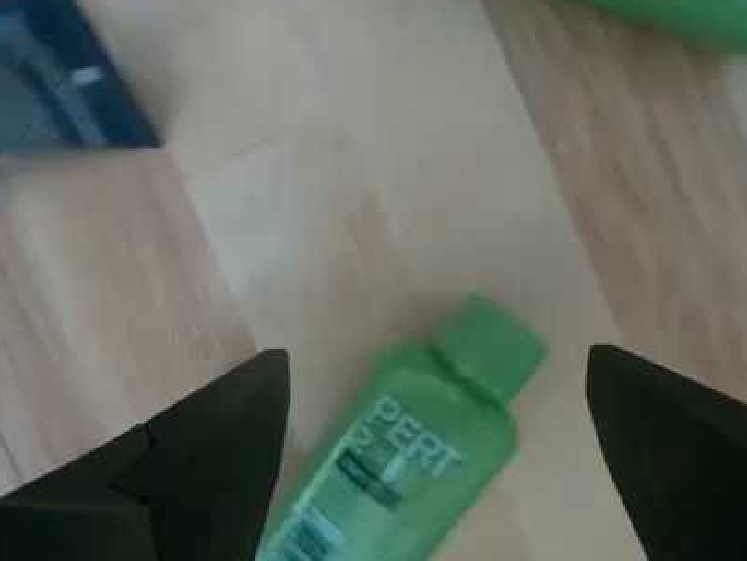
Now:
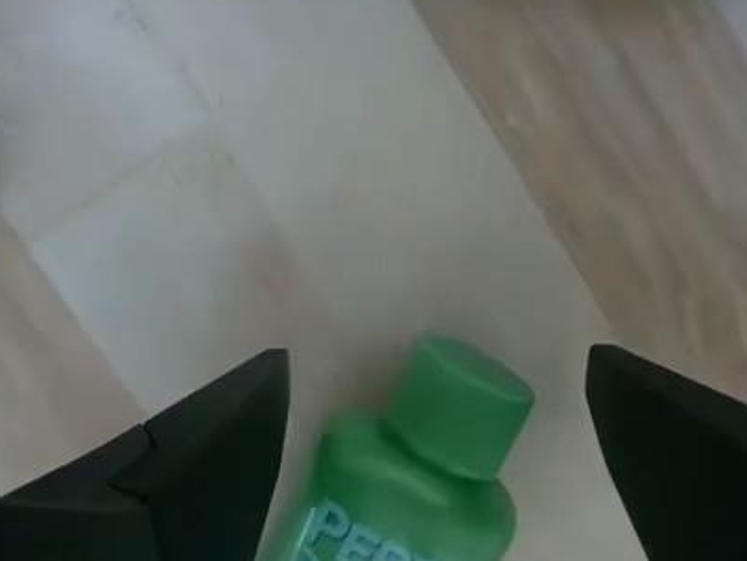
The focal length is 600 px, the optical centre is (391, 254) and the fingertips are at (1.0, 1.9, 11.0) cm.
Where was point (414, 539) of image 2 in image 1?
[445, 434]
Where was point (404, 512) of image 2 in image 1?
[441, 413]
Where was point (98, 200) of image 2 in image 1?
[243, 157]
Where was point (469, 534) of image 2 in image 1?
[486, 434]
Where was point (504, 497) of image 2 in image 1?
[513, 422]
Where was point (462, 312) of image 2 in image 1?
[502, 286]
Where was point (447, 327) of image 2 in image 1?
[490, 293]
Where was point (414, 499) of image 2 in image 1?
[449, 404]
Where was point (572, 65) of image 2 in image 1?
[613, 118]
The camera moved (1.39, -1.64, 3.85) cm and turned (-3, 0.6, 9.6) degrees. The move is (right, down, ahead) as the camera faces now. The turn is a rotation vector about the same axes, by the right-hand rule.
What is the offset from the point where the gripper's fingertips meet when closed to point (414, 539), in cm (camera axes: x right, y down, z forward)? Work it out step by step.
In image 1: (445, 434)
Lens distortion: small
With the camera's turn undone = (445, 434) rotated by (3, -0.6, -9.6) degrees = (464, 389)
Parallax in y = 389 - 539 = -150 px
Pixels from centre = 389 - 254 = 135 px
Depth = (focal length × move down - pixels from centre × move ahead) / parallax = (600 × (-1.64) - 135 × 3.85) / (-150) = (-984 - 519.75) / (-150) = -1503.75 / (-150) = 10.0 cm
Right of the camera = (x - centre x) × depth / focal length = (414 - 391) × 10.0 / 600 = 0.4 cm
Down from the camera = (y - centre y) × depth / focal length = (539 - 254) × 10.0 / 600 = 4.8 cm
Offset = (right, down, depth) - fingertips = (0.4, 4.8, 10.0) - (1.0, 1.9, 11.0) = (-0.6, 2.9, -1.0) cm
Between the fingers? no
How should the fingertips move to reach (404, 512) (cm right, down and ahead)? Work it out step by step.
In image 1: (441, 413)
Lens distortion: small
With the camera's turn undone = (441, 413) rotated by (3, -0.6, -9.6) degrees = (457, 370)
Parallax in y = 370 - 512 = -142 px
Pixels from centre = 370 - 254 = 116 px
Depth = (focal length × move down - pixels from centre × move ahead) / parallax = (600 × (-1.64) - 116 × 3.85) / (-142) = (-984 - 446.6) / (-142) = -1430.6 / (-142) = 10.1 cm
Right of the camera = (x - centre x) × depth / focal length = (404 - 391) × 10.1 / 600 = 0.2 cm
Down from the camera = (y - centre y) × depth / focal length = (512 - 254) × 10.1 / 600 = 4.3 cm
Offset = (right, down, depth) - fingertips = (0.2, 4.3, 10.1) - (1.0, 1.9, 11.0) = (-0.8, 2.4, -0.9) cm
Between the fingers? no
